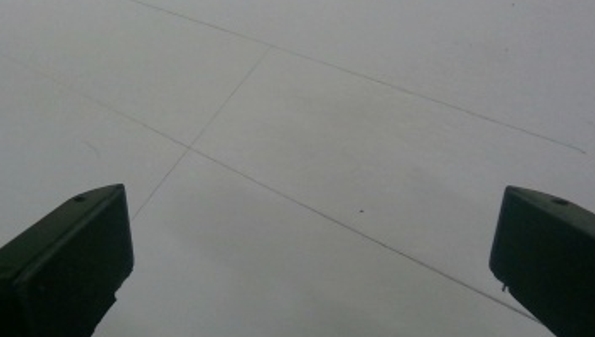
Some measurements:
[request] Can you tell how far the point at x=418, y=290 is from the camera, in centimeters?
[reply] 16.6
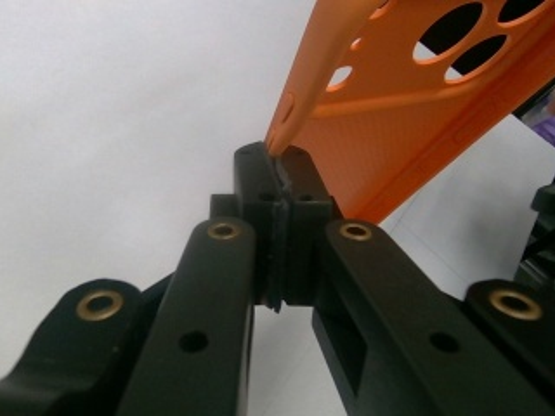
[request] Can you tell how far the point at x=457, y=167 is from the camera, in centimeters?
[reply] 39.0
